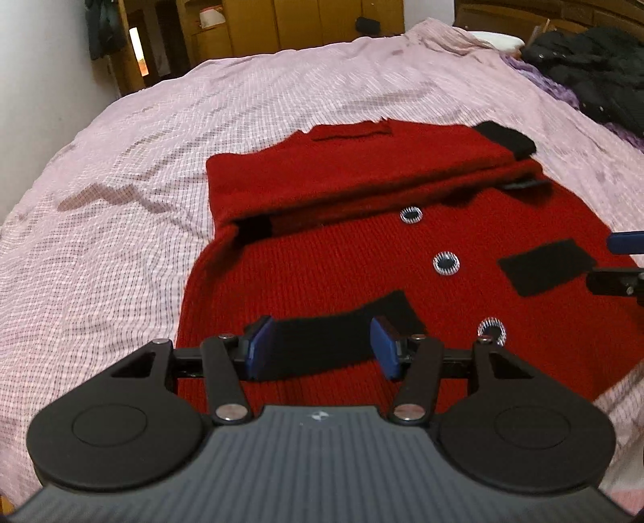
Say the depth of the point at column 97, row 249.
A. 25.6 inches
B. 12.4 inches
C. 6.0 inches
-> B. 12.4 inches
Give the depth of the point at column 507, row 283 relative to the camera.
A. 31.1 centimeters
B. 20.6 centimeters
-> B. 20.6 centimeters
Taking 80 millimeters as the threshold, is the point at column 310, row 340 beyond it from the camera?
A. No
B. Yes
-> B. Yes
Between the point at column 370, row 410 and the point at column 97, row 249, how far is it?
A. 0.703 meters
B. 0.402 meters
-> B. 0.402 meters
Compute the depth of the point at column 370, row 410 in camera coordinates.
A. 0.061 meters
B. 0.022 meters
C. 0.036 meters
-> A. 0.061 meters
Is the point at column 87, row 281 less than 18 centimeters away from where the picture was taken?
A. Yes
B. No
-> B. No
